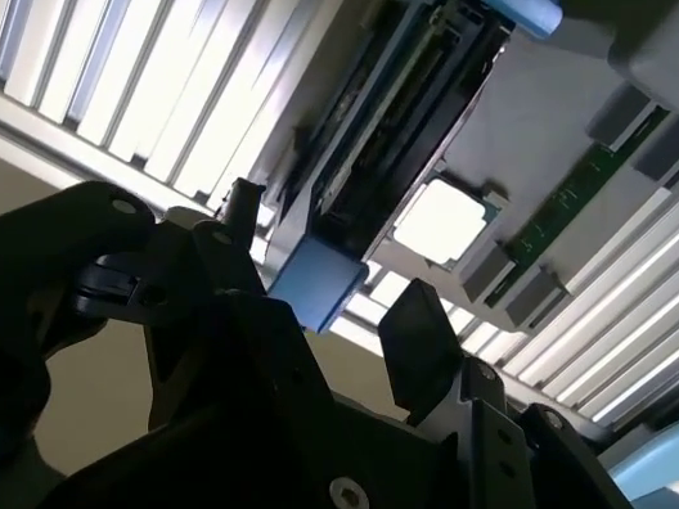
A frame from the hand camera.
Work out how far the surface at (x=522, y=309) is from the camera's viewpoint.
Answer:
Looks like 318 millimeters.
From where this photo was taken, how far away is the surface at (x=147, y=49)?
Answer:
258 millimeters, roughly.
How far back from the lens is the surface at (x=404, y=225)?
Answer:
288 millimeters from the camera.
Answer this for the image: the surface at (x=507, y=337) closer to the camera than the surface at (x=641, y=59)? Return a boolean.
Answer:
False
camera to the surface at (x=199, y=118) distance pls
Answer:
About 276 millimeters.
